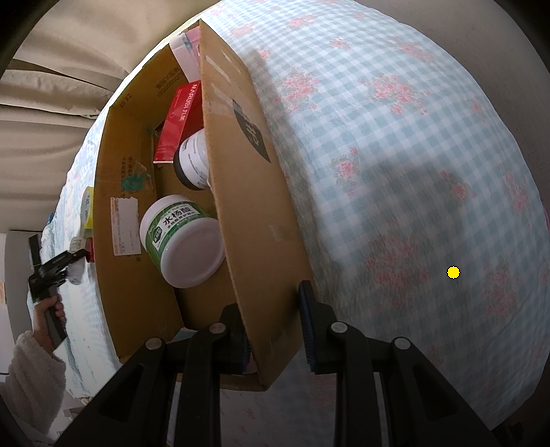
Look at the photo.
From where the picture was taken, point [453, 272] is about 0.108 meters away.
